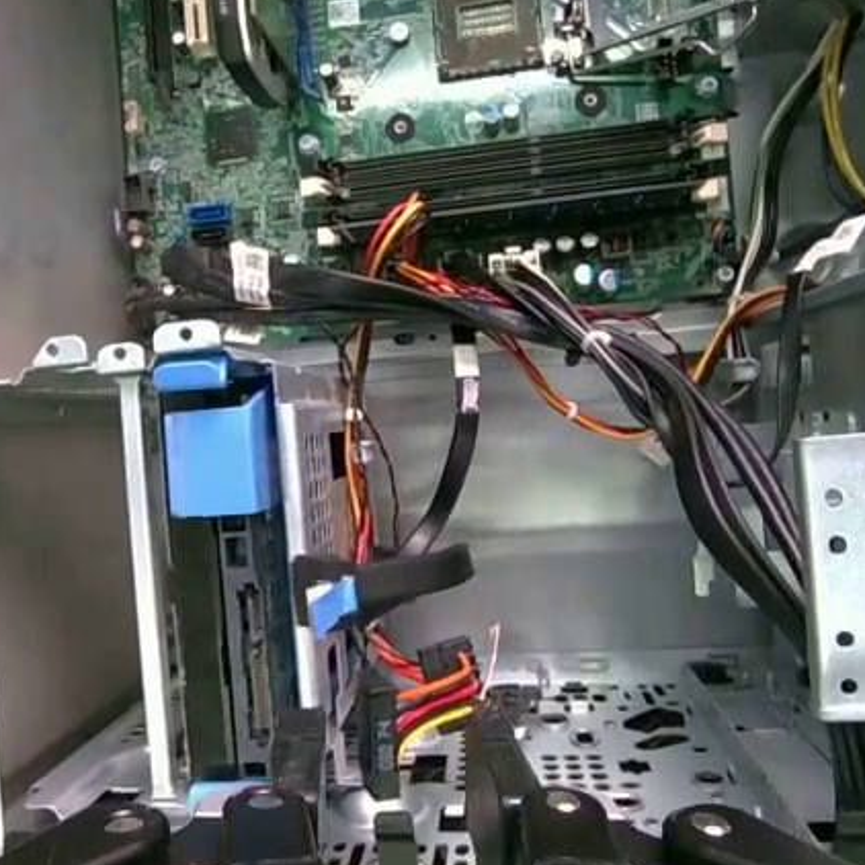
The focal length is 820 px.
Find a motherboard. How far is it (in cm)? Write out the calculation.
Position in the image: (521, 76)
Edges: (126, 114), (728, 114)
Size in the image = 728 - 126 = 602 px
Physical size ~ 24.2 cm
Depth = focal length * physical size / size in the image = 820 * 24.2 / 602 = 33.0 cm
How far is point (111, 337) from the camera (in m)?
0.328
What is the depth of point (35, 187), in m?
0.285
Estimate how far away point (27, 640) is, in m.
0.251
